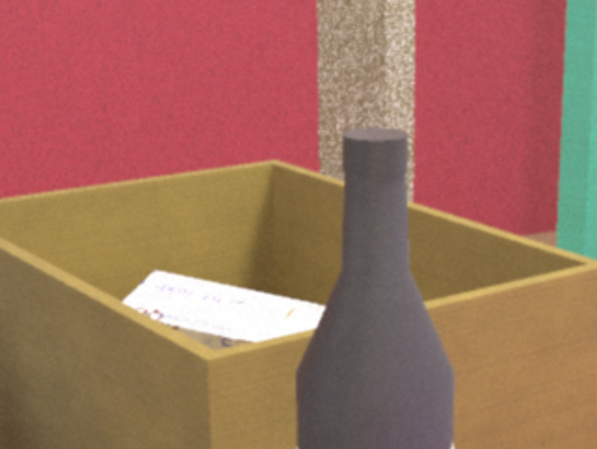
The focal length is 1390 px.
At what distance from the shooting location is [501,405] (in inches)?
33.71

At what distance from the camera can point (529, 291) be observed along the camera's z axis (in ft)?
2.786

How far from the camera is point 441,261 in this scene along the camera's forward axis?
3.346 feet

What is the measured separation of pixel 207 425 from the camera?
73.9 centimetres

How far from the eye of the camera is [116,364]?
82.2 cm

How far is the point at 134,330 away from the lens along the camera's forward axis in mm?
794

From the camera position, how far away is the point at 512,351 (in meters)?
0.852
